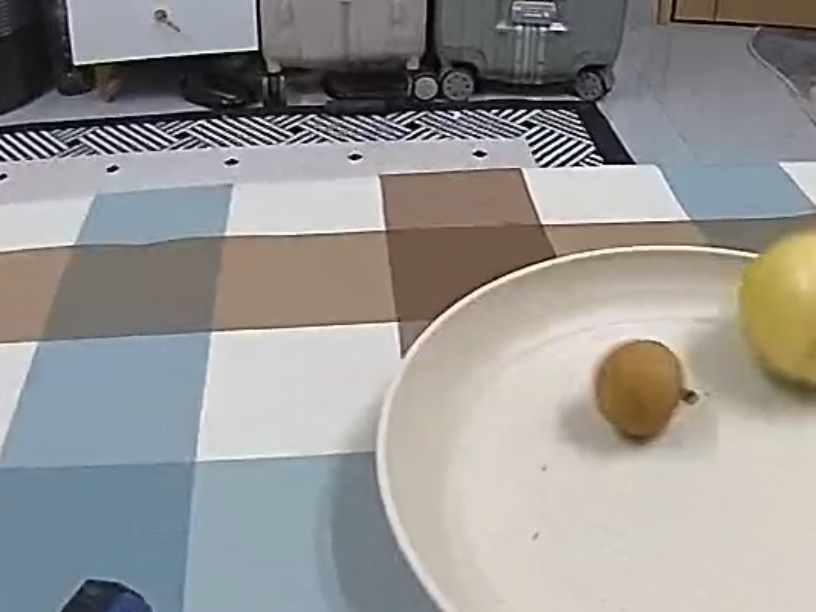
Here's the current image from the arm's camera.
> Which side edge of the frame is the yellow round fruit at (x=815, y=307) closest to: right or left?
Right.
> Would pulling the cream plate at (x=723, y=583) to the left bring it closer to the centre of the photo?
Yes.
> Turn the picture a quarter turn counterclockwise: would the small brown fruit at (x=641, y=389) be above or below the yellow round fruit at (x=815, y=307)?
Below.
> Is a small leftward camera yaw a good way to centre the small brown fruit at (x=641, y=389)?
No.
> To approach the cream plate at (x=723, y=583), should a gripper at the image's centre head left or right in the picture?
Right.
